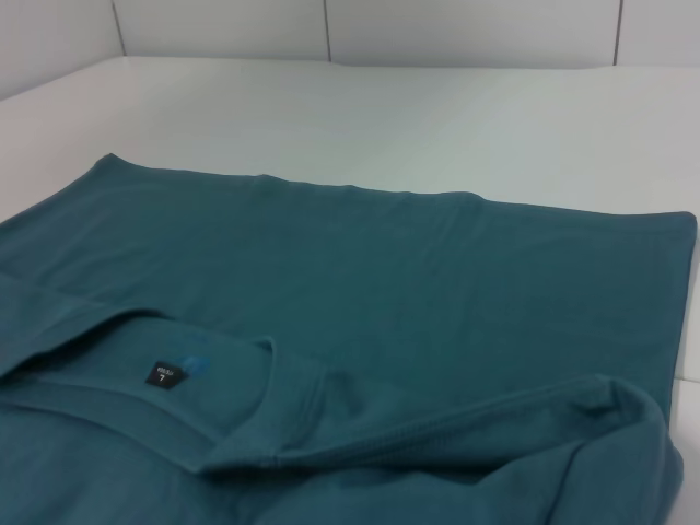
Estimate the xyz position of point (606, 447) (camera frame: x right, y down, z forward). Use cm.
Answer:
(9.5, 7.0, 25.6)

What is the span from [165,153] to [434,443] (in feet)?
1.698

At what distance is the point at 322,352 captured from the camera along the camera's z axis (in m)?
0.381

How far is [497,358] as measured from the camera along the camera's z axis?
364 millimetres

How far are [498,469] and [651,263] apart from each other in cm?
24.1

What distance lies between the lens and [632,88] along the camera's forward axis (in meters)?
0.750

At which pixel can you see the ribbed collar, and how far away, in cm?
[273,410], 30.1 cm

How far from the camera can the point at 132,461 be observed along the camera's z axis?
307 mm

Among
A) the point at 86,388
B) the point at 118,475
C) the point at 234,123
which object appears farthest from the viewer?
the point at 234,123

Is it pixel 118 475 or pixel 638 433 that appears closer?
pixel 638 433

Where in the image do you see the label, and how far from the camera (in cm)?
(166,372), 34.6 cm

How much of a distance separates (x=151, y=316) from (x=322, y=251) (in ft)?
0.457

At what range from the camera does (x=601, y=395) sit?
0.969 feet

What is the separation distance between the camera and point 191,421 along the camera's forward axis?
320 mm

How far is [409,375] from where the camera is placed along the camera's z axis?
1.171 ft

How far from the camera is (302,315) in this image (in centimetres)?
41.5

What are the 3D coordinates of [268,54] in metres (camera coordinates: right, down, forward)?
(-0.133, -0.318, 1.003)

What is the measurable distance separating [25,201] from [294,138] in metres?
0.266

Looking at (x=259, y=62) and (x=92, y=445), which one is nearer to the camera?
(x=92, y=445)

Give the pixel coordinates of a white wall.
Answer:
(360, 27)
